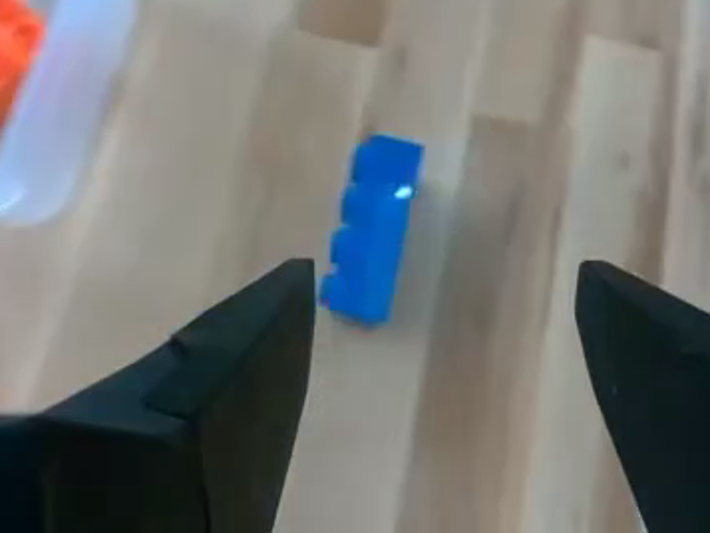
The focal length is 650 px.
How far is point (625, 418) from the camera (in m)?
0.090
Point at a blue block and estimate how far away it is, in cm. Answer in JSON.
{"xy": [360, 283], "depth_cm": 21.8}
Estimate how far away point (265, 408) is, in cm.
7.6
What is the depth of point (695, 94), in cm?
28.4
